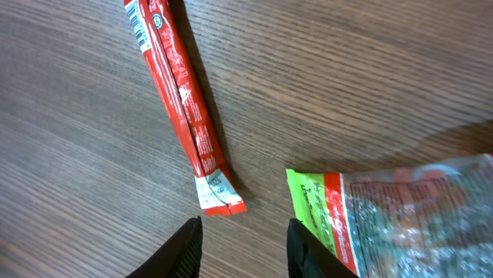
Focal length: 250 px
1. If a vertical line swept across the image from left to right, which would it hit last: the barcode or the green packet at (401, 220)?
The green packet
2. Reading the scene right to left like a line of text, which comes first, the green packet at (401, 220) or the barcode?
The green packet
